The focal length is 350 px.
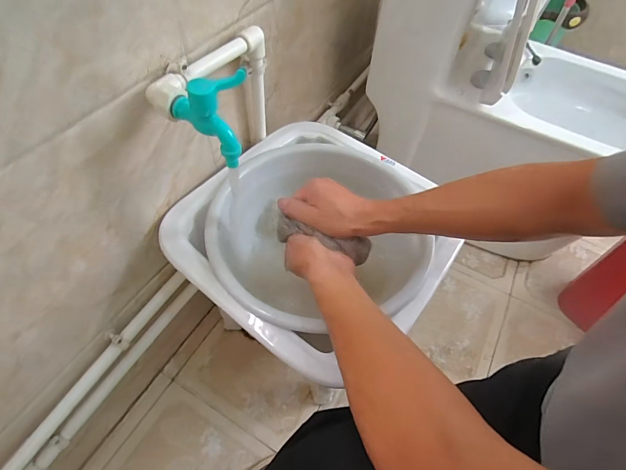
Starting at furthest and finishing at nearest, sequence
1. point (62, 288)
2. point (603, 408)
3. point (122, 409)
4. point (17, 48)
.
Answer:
point (122, 409)
point (62, 288)
point (17, 48)
point (603, 408)

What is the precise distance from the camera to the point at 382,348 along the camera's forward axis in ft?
1.056

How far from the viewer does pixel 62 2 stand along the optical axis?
0.314 m

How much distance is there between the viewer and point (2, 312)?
389 mm

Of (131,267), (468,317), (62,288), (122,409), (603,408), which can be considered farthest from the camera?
(468,317)

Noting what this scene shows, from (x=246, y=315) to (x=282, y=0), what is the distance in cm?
50.2

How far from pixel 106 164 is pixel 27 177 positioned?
89 mm

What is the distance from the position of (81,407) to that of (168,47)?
21.23 inches

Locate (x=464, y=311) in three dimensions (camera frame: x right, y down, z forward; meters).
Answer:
(0.385, 0.194, 0.898)

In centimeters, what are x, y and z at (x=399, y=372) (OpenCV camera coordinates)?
(7.4, 11.7, 29.9)

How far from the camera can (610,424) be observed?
244 millimetres

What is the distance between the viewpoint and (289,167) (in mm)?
648

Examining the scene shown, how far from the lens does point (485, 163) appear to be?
32.55 inches

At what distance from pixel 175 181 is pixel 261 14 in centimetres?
29.4

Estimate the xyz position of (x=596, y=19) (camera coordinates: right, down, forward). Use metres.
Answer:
(1.190, -0.903, 1.477)

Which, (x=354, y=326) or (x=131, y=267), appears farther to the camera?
(x=131, y=267)

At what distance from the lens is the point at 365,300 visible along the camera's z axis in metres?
0.388

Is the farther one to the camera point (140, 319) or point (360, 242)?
point (140, 319)

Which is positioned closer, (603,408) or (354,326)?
(603,408)

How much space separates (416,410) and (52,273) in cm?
43.0

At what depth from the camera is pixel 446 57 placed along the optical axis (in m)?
0.853

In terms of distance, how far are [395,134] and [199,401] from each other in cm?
74.8

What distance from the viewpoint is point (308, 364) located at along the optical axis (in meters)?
0.432
